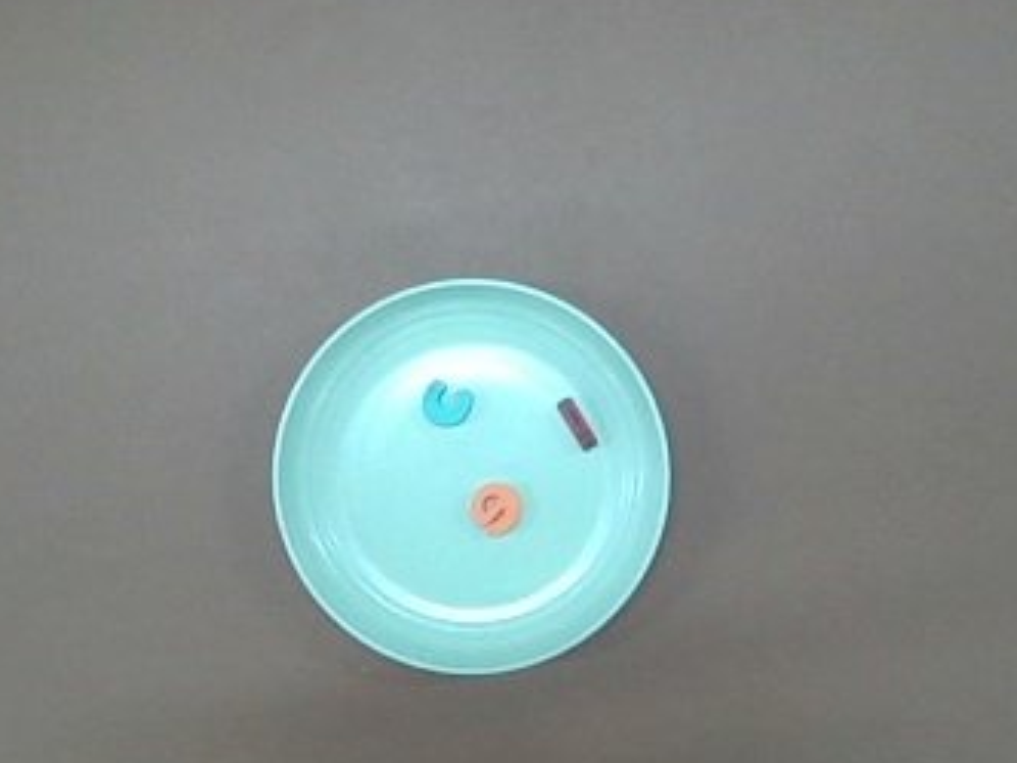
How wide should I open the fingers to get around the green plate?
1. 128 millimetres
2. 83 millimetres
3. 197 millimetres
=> 3
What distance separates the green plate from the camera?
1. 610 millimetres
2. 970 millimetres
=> 1
